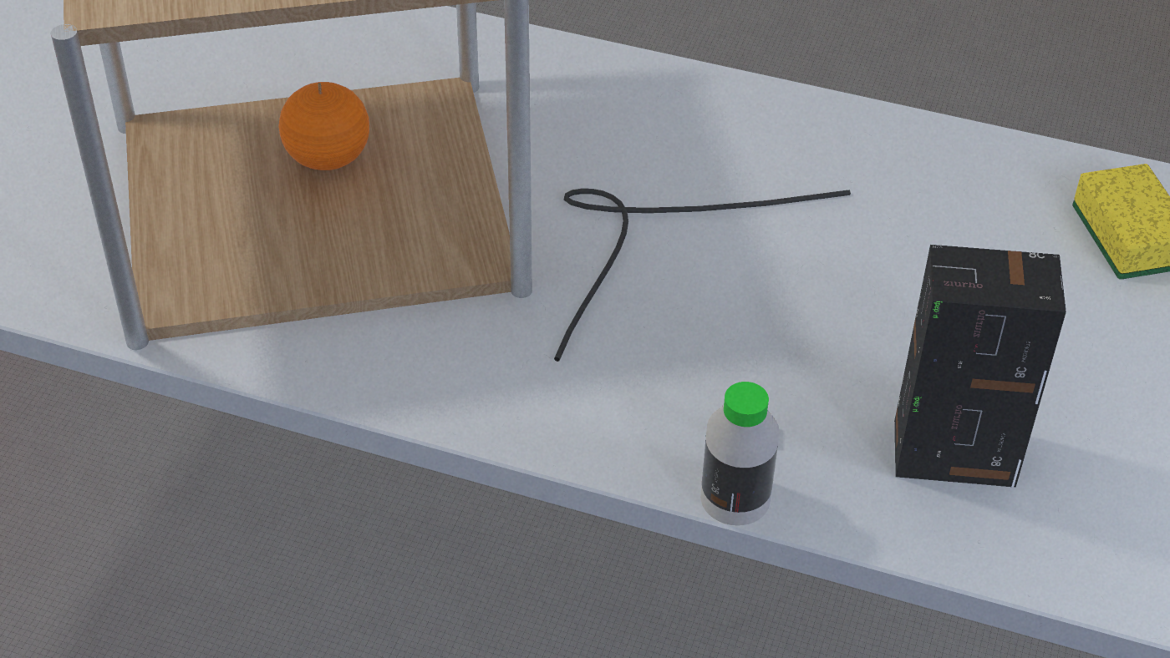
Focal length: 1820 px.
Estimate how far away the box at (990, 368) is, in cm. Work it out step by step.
Actual size ≈ 9.4 cm
Opposite edges: (909, 352), (1046, 379)
Apparent size = √((1046 - 909)² + (379 - 352)²) = 140 px
Distance = focal length × actual size / apparent size = 1820 × 9.4 / 140 = 122.2 cm
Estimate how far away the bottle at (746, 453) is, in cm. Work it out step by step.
Actual size ≈ 4.9 cm
Opposite edges: (705, 449), (775, 457)
Apparent size = √((775 - 705)² + (457 - 449)²) = 70 px
Distance = focal length × actual size / apparent size = 1820 × 4.9 / 70 = 127.4 cm
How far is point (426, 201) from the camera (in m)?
1.510
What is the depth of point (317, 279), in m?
1.445
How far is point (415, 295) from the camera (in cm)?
143.7
